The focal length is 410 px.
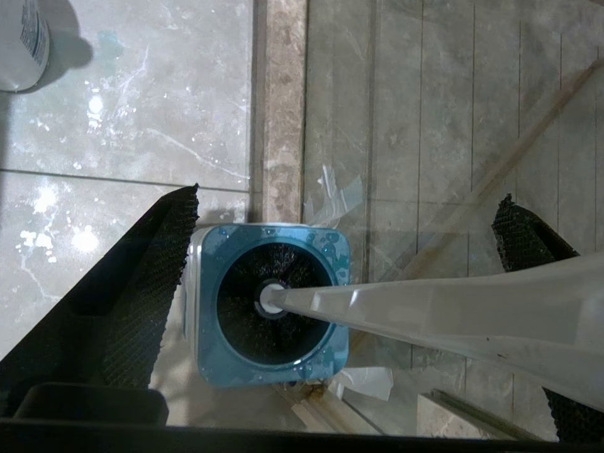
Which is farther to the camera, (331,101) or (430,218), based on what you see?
(430,218)

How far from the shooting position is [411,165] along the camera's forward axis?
47.7cm

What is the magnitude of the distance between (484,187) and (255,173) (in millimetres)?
304

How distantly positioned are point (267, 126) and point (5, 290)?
0.903 ft

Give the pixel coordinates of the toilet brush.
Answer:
(469, 321)

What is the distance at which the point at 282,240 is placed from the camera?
0.265 m

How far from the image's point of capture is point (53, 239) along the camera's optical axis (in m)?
0.368

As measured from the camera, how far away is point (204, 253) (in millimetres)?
248

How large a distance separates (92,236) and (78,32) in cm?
19.5

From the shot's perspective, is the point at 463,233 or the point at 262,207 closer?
the point at 262,207

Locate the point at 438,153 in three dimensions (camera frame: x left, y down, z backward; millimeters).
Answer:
(-168, -91, -494)

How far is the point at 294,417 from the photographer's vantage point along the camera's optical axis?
0.433 m

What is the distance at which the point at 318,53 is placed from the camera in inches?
16.22

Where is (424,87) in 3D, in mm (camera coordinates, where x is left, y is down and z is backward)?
(-148, -169, -487)

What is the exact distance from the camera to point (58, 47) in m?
0.377

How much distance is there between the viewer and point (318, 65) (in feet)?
1.352

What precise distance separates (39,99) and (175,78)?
123 mm
